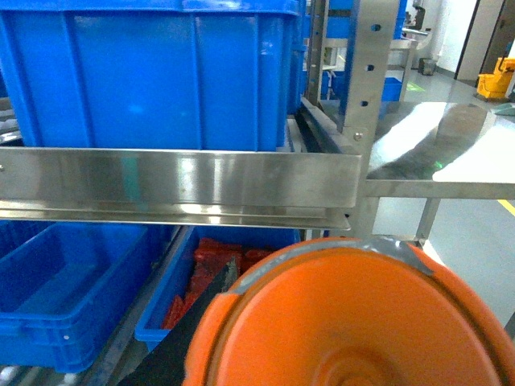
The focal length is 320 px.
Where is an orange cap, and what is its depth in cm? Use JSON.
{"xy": [294, 314], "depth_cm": 10.6}
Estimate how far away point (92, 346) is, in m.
0.742
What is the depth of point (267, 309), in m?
0.100
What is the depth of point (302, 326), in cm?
10.7
